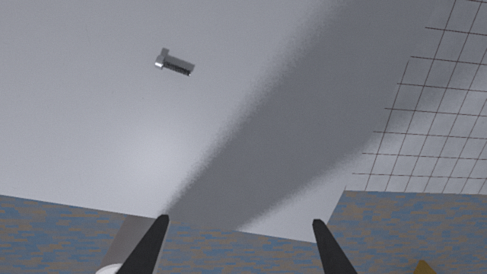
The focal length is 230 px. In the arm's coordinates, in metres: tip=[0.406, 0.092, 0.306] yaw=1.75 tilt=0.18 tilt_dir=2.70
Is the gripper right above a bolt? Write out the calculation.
Bolt: pixel (170, 65)
Spot straight below the gripper: (227, 106)
Gap right in the image ≈ -0.063 m
Gap up in the image ≈ 0.048 m
Image right, in the arm's axes = (cos(yaw), sin(yaw)) = (cos(1.75), sin(1.75)) = (-0.178, 0.984)
Image up, in the arm's axes = (-sin(yaw), cos(yaw)) = (-0.984, -0.178)
Move = gap right * image right + gap up * image up = -0.063 * (-0.178, 0.984) + 0.048 * (-0.984, -0.178) = (-0.036, -0.071) m
Goal = tip + move = (0.406, 0.092) + (-0.036, -0.071) = (0.370, 0.021) m
Distance to move = sqrt((-0.036)^2 + (-0.071)^2) = 0.080 m
Lined up (within 0.02 m)? 0.080 >= 0.02, so no
